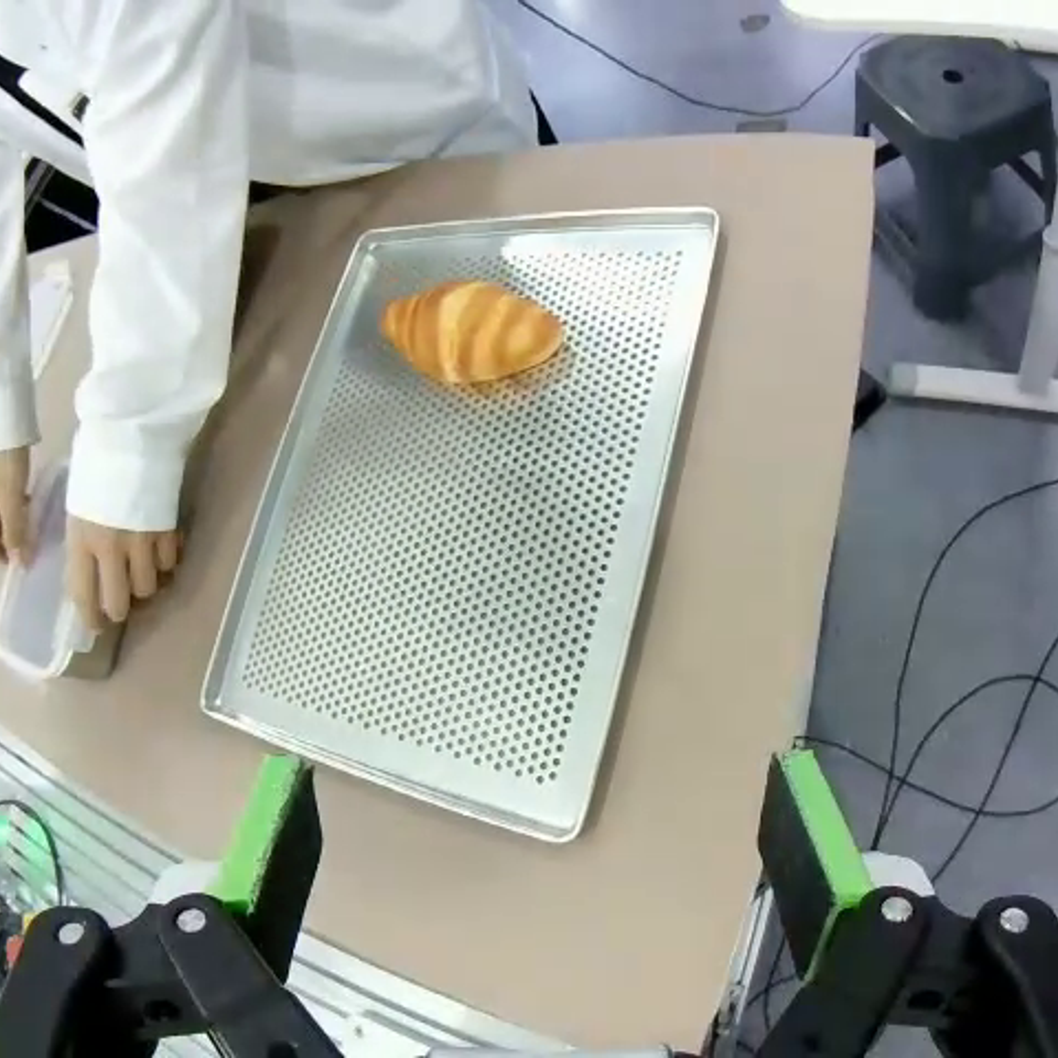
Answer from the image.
Q1. check: width of the golden croissant-shaped bread at <463, 331> < 50 mm?
A1. No.

Q2. At what distance from the camera does the golden croissant-shaped bread at <463, 331> appear? A rough figure will do.
A2. The golden croissant-shaped bread at <463, 331> sits about 502 mm away.

